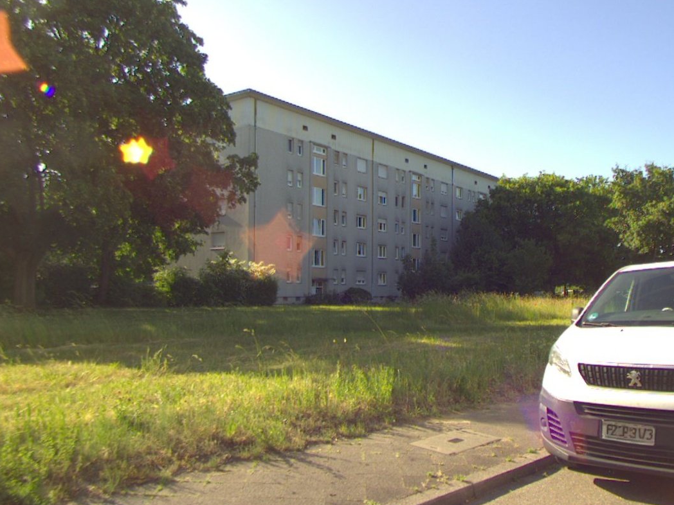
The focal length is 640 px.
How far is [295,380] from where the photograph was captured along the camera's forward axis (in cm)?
736

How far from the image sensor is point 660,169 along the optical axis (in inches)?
2012

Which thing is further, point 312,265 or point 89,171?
point 312,265

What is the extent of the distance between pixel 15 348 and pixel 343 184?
162 feet

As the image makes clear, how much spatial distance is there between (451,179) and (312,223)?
2663 centimetres

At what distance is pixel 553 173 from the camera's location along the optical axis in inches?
2556

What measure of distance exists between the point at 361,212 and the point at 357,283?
21.9 ft

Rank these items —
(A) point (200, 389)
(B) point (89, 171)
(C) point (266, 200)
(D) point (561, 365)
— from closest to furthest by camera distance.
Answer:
(D) point (561, 365)
(A) point (200, 389)
(B) point (89, 171)
(C) point (266, 200)

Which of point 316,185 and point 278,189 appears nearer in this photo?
point 278,189

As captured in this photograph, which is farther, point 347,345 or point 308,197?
point 308,197

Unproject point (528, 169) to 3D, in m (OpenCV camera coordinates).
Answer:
(20.01, -8.26, 66.27)

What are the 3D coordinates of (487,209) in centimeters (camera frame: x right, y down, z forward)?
(1543, -421, 6501)

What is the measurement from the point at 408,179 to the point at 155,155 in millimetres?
48781

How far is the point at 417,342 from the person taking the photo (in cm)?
1387

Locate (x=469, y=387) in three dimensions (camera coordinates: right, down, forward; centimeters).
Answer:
(174, 170, 822)

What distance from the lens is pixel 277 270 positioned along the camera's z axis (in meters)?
52.7

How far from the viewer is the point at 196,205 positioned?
105 feet

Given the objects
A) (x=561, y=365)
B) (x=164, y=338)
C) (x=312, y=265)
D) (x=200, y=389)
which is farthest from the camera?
(x=312, y=265)

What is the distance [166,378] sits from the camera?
8.16 m

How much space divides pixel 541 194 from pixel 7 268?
4886 centimetres

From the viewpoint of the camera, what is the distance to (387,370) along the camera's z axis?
334 inches

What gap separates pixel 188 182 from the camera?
104 feet

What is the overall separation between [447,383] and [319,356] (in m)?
3.31
